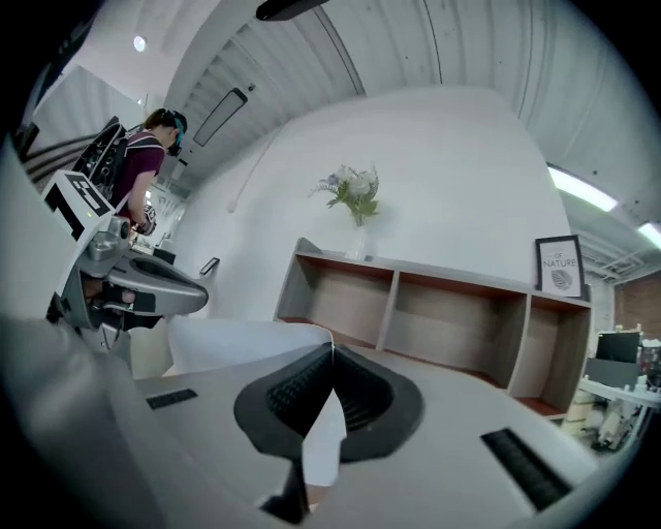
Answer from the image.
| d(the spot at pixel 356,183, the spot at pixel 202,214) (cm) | 202.4 |
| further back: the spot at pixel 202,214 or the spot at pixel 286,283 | spot at pixel 202,214 |
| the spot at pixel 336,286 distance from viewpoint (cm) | 57.6 |
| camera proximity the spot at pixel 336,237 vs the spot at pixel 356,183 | spot at pixel 356,183 |
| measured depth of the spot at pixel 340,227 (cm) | 64.7 |
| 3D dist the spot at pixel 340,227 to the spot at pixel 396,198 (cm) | 25.8 |
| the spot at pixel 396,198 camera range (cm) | 57.4 |
